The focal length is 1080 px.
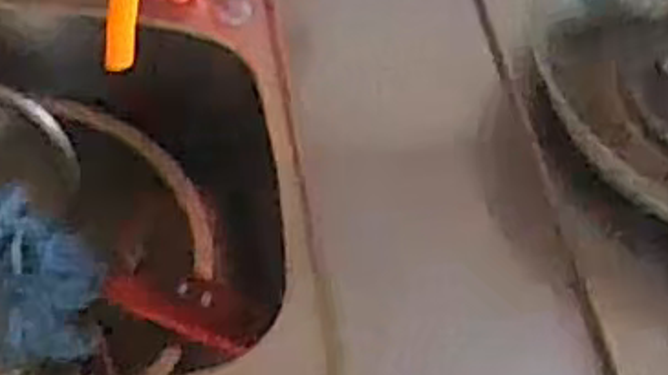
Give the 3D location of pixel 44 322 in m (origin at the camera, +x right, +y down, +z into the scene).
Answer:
(-0.203, 0.095, 0.743)

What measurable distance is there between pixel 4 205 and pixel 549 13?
16.38 inches

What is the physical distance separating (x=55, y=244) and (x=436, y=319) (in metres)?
0.30

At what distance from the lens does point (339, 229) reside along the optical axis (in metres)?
0.88

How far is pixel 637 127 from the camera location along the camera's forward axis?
744mm

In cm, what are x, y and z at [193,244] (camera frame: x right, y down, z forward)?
(-10.7, 4.3, 81.5)

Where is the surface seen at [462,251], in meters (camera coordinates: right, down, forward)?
(0.097, 0.049, 0.848)

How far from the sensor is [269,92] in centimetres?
80.7

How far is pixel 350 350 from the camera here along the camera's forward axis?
854 mm

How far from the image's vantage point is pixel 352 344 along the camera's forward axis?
855 mm

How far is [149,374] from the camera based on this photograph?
0.75 meters

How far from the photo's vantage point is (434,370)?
83.6 centimetres

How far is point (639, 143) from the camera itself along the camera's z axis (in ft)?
2.40

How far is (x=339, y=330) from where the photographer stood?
86.0 cm
